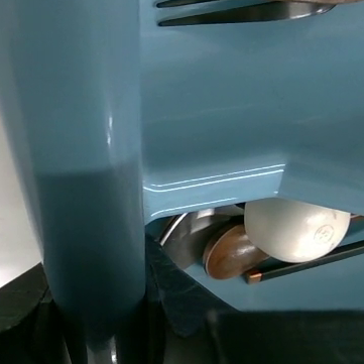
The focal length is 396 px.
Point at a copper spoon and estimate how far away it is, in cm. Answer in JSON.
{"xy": [228, 254], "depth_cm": 19.5}
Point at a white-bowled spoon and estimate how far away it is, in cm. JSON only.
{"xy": [296, 228], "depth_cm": 17.7}
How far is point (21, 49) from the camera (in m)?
0.05
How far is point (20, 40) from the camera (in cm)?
5.0
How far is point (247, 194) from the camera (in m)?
0.15
